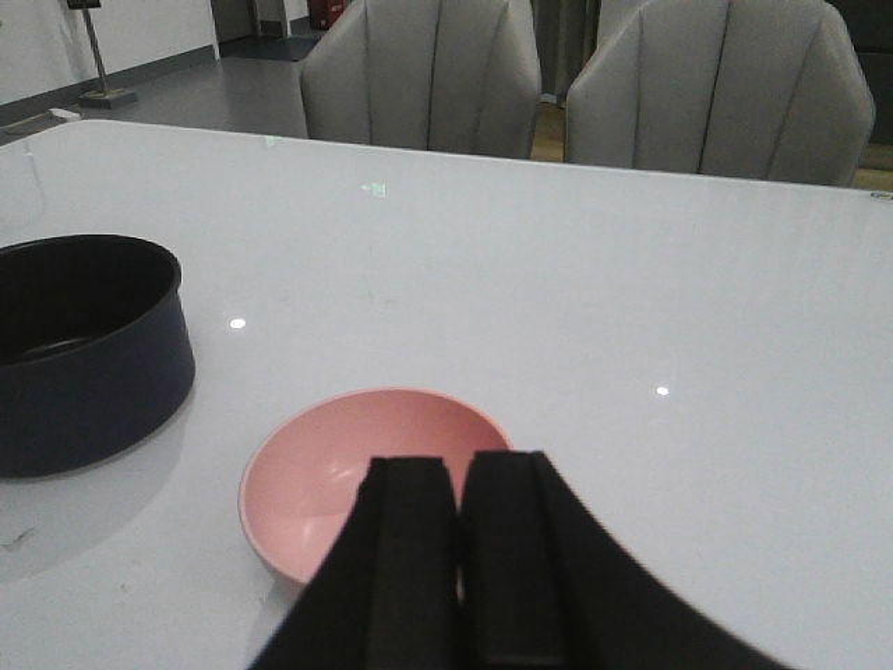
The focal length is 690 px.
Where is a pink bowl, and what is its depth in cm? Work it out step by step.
Pixel: (336, 475)
Edges: (242, 530), (473, 407)
Span in the image = sqrt((473 - 242)^2 + (530 - 407)^2) = 262 px
Actual span: about 13.6 cm
Distance from the camera = focal length * actual span / span in the image = 690 * 13.6 / 262 = 35.8 cm
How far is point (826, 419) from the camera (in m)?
0.452
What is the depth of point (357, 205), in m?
0.767
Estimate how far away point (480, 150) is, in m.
1.323
